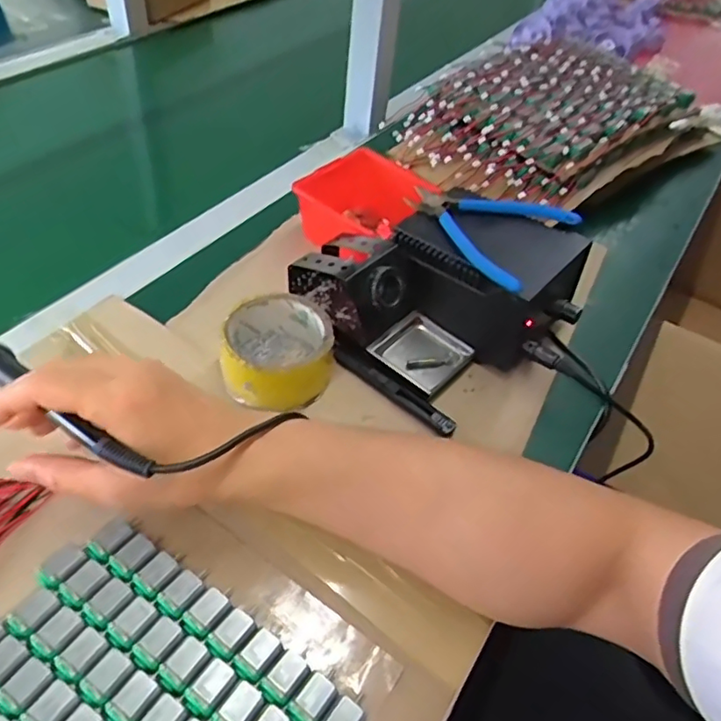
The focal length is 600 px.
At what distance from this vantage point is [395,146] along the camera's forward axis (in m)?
0.728

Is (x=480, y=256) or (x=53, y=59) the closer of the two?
(x=480, y=256)

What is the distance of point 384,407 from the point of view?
48.5 cm

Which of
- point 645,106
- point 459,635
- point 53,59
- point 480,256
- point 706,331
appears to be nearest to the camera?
point 459,635

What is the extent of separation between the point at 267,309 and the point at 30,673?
297 mm

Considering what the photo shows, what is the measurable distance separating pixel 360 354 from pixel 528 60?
486 mm

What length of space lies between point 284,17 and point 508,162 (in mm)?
684

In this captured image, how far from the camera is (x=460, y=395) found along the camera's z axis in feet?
1.648

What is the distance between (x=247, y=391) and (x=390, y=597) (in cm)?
18.1

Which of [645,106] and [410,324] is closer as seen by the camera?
[410,324]

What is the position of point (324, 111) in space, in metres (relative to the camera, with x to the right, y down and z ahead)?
(-0.049, -0.341, 0.823)

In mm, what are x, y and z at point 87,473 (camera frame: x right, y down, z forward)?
(-158, 65, 348)

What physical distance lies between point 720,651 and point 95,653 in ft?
1.040

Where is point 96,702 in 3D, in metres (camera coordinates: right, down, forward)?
(-0.139, 0.180, 0.316)

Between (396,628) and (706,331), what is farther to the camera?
(706,331)

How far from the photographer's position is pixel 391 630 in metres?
0.374

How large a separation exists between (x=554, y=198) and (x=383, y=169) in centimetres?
20.0

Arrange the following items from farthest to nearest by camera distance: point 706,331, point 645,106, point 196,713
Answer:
point 706,331
point 645,106
point 196,713

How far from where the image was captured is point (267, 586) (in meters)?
0.376

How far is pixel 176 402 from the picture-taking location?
1.103 ft

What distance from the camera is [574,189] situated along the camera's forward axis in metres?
0.669

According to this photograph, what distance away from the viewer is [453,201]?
536 millimetres

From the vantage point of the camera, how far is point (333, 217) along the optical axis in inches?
22.13
